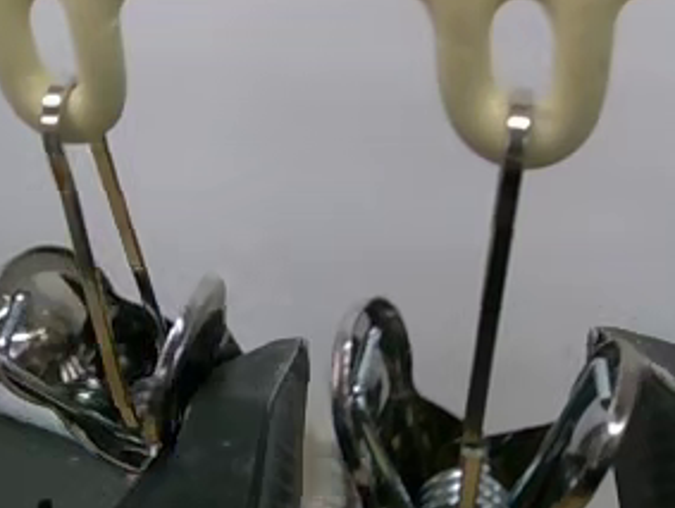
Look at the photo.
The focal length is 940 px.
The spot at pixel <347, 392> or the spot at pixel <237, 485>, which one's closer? the spot at pixel <237, 485>
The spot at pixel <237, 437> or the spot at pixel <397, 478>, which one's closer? the spot at pixel <237, 437>
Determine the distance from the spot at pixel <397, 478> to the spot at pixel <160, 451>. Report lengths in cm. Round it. 4 centimetres
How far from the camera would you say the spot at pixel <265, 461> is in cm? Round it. 8 centimetres
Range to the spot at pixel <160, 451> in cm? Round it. 8 centimetres
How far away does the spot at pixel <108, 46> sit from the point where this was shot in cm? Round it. 9 centimetres
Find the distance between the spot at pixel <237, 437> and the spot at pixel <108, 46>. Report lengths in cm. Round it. 4 centimetres
